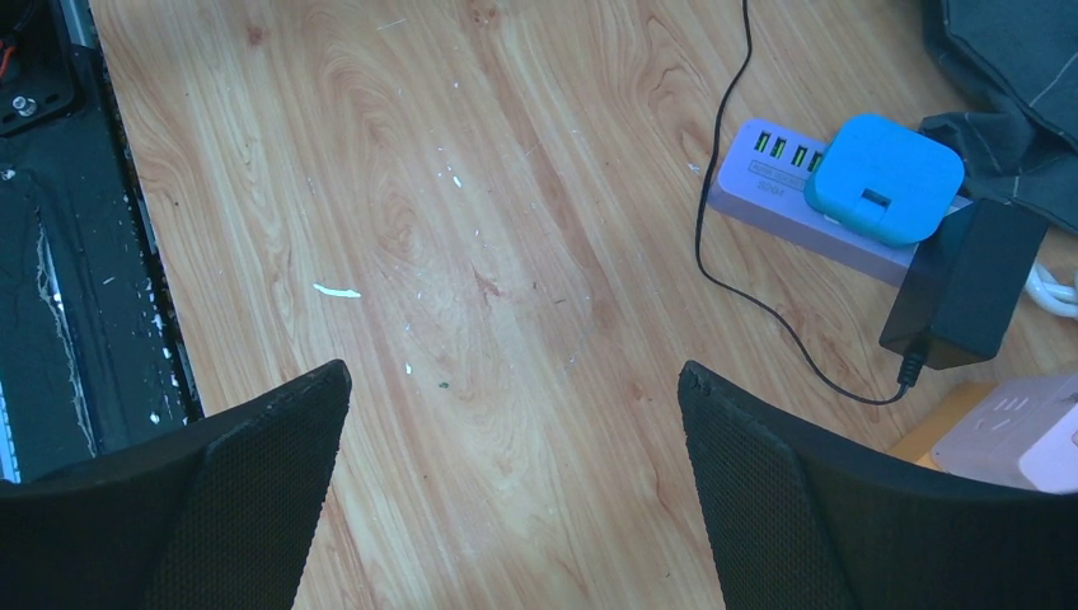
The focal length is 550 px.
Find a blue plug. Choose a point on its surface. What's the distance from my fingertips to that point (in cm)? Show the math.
Where the fingertips would meet: at (511, 374), depth ≈ 14.9 cm
Blue plug: at (885, 181), depth ≈ 28.2 cm
Ahead = object depth - fingertip depth = 28.2 - 14.9 = 13.3 cm
Right of the fingertips ≈ 18.8 cm
Down from the fingertips ≈ -8.2 cm
Straight-line distance = √(ahead² + right² + down²) = √(13.3² + 18.8² + (-8.2)²) = 24.4 cm
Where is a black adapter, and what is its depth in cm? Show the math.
Position in the image: (956, 301)
Edge pixels: (929, 366), (997, 202)
Size in pixels = √((997 - 929)² + (366 - 202)²) = 178 px
Real size ≈ 8.1 cm
Distance = focal length · real size / size in pixels = 550 · 8.1 / 178 = 25.0 cm
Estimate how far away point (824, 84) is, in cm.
34.3
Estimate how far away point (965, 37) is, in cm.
28.0
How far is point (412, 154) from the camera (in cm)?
36.8
